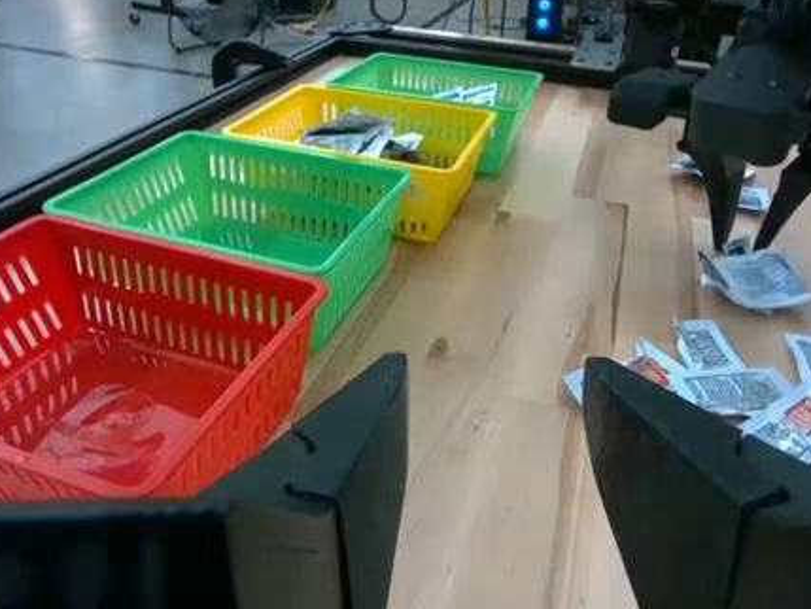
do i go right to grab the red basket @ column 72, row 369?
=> no
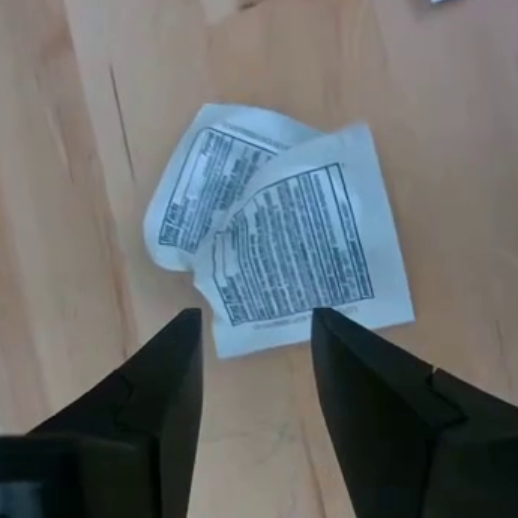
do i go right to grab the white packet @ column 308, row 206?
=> yes
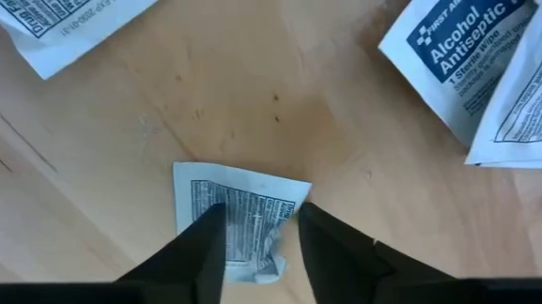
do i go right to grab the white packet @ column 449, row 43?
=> yes
